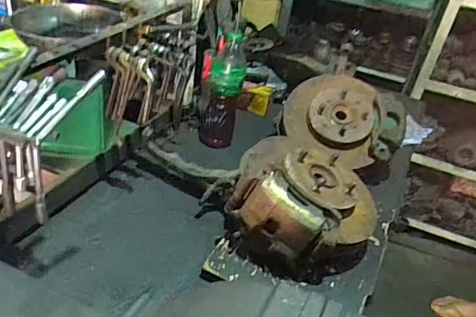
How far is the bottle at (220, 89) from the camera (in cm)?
109.3
